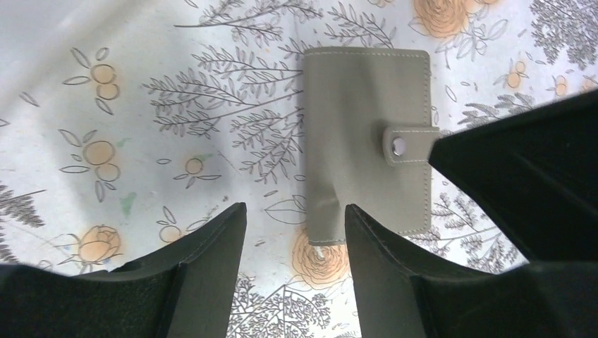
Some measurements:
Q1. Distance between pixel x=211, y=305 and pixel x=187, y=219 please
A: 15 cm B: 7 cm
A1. B

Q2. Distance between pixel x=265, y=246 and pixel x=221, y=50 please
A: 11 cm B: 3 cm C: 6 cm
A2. A

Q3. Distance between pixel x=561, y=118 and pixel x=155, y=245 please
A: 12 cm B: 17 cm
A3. B

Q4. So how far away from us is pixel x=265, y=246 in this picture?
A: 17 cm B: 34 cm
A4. A

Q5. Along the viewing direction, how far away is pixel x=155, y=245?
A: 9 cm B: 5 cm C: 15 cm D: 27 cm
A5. C

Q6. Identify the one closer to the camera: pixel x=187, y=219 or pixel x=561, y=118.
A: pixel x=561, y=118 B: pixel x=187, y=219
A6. A

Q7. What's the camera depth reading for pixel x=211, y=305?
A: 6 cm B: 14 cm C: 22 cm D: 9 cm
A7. D

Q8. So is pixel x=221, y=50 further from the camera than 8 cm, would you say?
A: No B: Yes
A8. B

